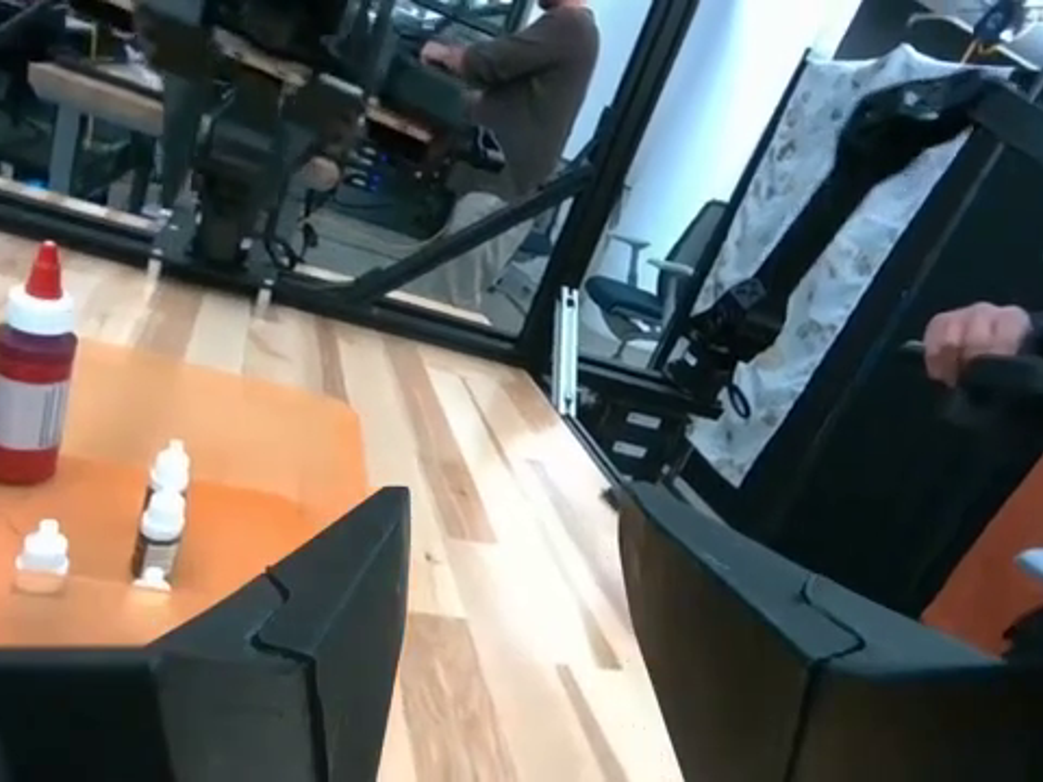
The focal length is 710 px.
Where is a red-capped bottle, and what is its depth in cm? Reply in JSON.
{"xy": [33, 335], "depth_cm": 31.6}
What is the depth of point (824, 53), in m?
3.12
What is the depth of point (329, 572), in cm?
7.5
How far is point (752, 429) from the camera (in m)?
2.61
